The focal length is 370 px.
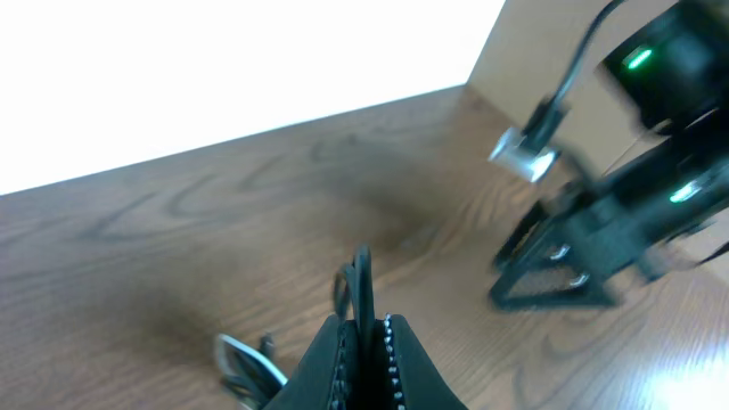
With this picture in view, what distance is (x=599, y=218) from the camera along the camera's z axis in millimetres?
228

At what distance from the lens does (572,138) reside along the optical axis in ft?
2.757

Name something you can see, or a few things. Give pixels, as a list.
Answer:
- strand [362, 298]

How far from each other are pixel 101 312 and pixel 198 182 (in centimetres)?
20.9

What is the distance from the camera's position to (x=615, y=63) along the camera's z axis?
239 millimetres

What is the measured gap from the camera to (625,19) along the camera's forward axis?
0.686 m

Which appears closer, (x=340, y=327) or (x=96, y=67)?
(x=340, y=327)

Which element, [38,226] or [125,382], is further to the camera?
[38,226]

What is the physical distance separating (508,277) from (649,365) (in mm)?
466

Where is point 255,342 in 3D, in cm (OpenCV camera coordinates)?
(-12.3, 15.1, 40.7)

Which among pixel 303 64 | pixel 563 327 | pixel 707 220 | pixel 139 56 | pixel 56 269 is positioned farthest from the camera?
pixel 303 64

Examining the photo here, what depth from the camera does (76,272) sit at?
40.2 cm

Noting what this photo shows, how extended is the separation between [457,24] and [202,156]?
0.587 meters

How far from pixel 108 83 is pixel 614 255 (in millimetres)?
527

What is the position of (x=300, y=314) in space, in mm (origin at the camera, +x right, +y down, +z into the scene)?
(-80, 131, 443)

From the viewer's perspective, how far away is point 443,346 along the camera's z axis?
0.466m

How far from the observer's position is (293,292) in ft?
1.507

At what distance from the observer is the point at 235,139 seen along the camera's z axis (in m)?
0.608
